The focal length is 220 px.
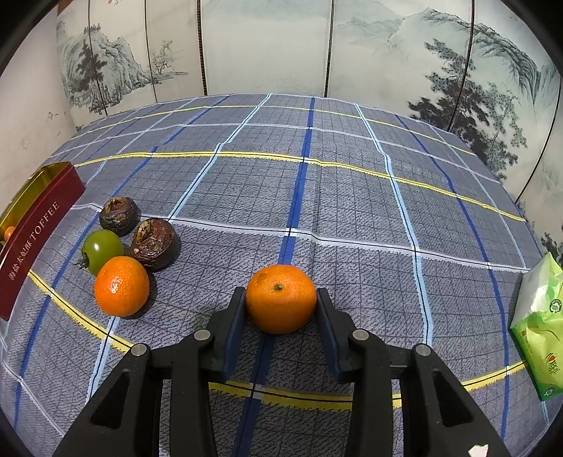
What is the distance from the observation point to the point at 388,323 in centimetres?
11.6

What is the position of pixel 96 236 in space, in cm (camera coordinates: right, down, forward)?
(-13.4, -0.2, 11.6)

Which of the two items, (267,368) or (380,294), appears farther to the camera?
(380,294)

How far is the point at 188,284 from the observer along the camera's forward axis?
0.433 ft

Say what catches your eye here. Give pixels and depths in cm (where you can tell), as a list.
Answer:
- green tomato (101, 250): 11.3 cm
- mandarin (280, 299): 10.0 cm
- green tissue pack (540, 327)

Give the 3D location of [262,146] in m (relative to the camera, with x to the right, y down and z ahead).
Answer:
(-0.022, -0.115, 0.251)

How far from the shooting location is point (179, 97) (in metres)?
0.809

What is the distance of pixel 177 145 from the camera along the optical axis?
0.863ft

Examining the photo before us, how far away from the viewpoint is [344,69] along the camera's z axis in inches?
22.70

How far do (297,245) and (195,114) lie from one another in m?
0.368

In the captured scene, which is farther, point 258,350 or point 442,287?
point 442,287

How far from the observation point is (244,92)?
28.37 inches

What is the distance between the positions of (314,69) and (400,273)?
2.632 feet

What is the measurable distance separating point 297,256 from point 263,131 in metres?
0.217

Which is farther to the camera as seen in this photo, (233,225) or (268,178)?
(268,178)

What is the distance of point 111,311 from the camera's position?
0.095 metres

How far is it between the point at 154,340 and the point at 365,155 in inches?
11.41

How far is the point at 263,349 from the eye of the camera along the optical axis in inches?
4.22
